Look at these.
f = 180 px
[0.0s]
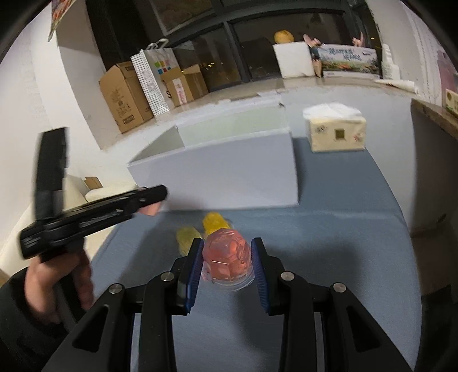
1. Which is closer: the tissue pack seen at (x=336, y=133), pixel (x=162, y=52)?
The tissue pack seen at (x=336, y=133)
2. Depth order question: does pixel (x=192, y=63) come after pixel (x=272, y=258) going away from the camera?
Yes
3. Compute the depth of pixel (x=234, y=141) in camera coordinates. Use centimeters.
20.5 cm
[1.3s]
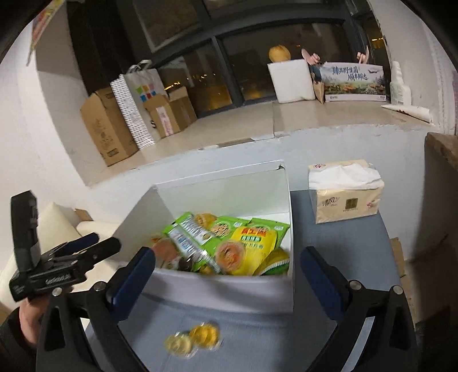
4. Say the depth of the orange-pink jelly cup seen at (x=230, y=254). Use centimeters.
26.4 cm
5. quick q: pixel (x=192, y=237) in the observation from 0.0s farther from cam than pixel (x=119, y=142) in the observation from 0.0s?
No
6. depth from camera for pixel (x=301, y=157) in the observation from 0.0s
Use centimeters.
34.4 cm
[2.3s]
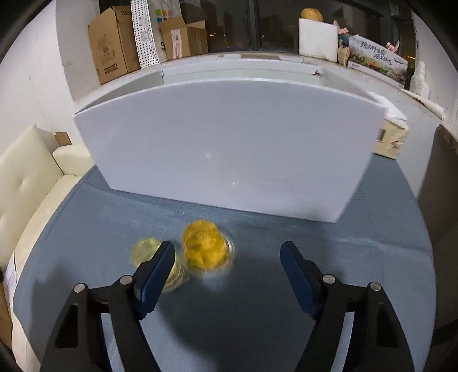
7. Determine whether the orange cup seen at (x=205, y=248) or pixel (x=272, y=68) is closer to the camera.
The orange cup seen at (x=205, y=248)
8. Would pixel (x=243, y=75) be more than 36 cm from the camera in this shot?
No
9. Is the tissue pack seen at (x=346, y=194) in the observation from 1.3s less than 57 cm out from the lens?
Yes
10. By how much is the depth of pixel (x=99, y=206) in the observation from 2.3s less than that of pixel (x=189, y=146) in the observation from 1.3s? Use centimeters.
30.0 cm
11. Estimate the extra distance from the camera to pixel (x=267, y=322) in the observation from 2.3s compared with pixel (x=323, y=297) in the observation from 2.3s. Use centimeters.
4.0 cm
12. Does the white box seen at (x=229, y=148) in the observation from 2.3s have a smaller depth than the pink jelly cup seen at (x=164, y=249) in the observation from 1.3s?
Yes
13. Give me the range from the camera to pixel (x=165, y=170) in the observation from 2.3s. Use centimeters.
15.2 cm
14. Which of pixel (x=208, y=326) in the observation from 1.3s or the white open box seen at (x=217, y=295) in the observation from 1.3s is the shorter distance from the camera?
The white open box seen at (x=217, y=295) in the observation from 1.3s
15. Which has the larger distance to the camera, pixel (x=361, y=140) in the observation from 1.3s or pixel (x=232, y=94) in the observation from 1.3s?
Pixel (x=232, y=94) in the observation from 1.3s
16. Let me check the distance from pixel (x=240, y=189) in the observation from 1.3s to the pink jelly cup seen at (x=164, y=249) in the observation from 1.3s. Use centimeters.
18.9 cm
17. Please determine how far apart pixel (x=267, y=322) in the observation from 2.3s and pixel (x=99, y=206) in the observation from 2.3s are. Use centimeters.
23.4 cm
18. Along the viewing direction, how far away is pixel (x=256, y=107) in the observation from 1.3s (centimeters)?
68.6 cm
